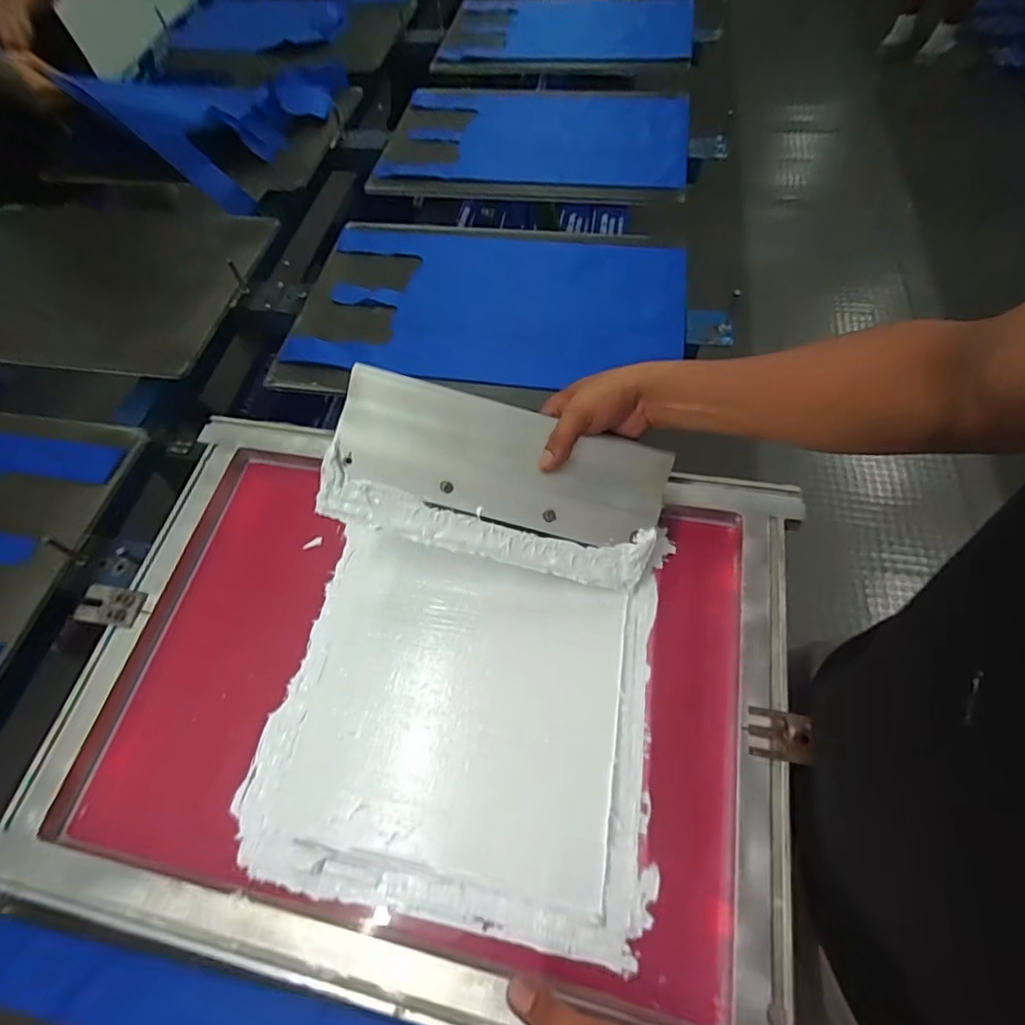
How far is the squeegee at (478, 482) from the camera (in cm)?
50.6
